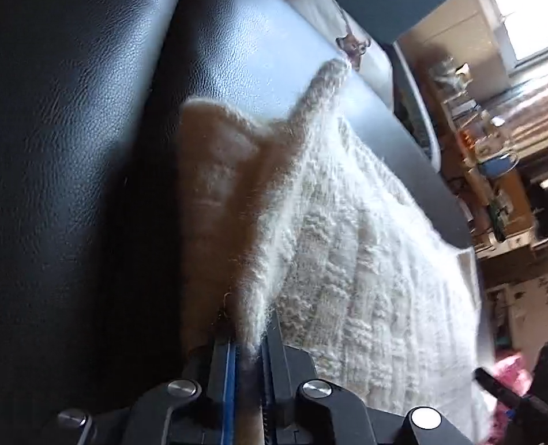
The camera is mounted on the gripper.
the surface at (87,40) z-depth ... 5.7 inches
the surface at (175,254) camera range ... 5.9 inches
the surface at (382,114) z distance from camera ... 19.0 inches
estimated depth of the surface at (86,378) ... 4.1 inches
